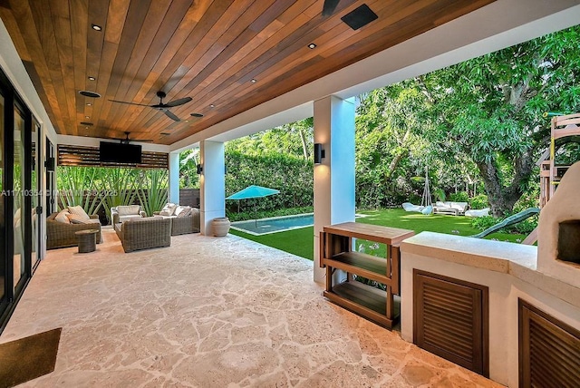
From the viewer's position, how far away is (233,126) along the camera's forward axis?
241 inches

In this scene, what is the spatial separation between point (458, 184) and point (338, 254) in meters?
9.54

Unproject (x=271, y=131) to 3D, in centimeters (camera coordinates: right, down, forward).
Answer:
(-117, -390, 1612)

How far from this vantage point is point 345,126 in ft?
13.0

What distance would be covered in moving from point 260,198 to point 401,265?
9.62 m

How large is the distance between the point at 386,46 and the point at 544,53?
254 centimetres

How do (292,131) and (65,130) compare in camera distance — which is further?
(292,131)

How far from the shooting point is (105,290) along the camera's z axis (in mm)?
3721

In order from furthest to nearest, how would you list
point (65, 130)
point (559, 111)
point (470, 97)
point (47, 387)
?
point (65, 130) → point (470, 97) → point (559, 111) → point (47, 387)

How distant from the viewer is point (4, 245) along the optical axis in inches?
118

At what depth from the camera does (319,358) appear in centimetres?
225

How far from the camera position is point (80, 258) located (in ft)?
17.4

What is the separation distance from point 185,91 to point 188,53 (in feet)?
4.77

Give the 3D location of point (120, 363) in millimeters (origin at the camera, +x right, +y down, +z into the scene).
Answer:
(-1436, 1443, 2178)

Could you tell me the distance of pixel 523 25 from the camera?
2.11 m

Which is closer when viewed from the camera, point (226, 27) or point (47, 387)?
point (47, 387)

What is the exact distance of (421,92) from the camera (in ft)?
19.8

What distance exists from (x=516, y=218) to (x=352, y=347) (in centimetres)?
256

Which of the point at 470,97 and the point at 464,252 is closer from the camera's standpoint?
the point at 464,252

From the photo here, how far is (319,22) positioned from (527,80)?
13.5 feet

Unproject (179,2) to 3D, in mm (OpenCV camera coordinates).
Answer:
(-979, -1704, 2279)

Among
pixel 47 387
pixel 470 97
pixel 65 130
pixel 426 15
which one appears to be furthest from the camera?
pixel 65 130

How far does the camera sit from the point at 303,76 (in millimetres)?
3854
